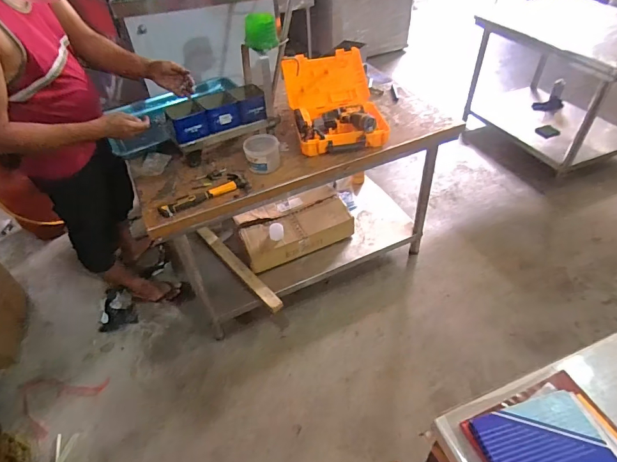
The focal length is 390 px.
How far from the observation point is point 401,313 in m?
1.722

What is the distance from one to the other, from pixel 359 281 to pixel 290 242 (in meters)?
0.387

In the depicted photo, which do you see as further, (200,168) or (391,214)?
(391,214)

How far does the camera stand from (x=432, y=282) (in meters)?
1.799

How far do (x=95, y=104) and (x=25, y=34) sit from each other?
250 millimetres

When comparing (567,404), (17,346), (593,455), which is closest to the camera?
(593,455)

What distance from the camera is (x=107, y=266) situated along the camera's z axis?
1.678 metres

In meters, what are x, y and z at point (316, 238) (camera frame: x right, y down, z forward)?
(0.036, 0.036, 1.729)

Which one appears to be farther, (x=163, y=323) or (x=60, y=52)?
(x=163, y=323)

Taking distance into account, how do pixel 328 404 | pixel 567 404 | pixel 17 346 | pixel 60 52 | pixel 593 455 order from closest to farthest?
pixel 593 455 < pixel 567 404 < pixel 60 52 < pixel 328 404 < pixel 17 346

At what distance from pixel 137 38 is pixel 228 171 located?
0.774 meters

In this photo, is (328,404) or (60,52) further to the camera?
(328,404)

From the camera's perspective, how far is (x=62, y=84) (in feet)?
3.669

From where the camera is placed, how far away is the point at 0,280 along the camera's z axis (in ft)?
5.216

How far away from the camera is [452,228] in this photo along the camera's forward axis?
2.036 metres

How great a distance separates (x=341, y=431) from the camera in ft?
4.590

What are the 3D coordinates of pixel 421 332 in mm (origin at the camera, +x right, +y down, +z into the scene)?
(486, 434, 1659)

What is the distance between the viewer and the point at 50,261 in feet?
6.561

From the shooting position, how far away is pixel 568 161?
204.6 centimetres

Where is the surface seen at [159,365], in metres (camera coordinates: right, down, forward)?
(-0.620, 0.562, 1.608)

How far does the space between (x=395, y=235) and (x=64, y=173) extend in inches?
54.68

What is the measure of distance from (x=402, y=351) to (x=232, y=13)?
1.575 meters

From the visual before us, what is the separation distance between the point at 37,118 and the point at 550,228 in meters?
2.129
